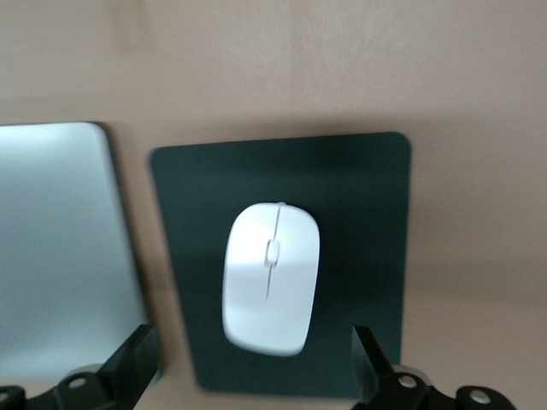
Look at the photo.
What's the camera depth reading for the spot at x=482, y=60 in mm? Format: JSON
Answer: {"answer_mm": 172}
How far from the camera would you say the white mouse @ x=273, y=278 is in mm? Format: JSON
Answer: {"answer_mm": 220}
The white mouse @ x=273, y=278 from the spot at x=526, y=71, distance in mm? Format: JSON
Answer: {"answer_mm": 184}
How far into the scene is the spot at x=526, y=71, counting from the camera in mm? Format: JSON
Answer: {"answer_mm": 171}
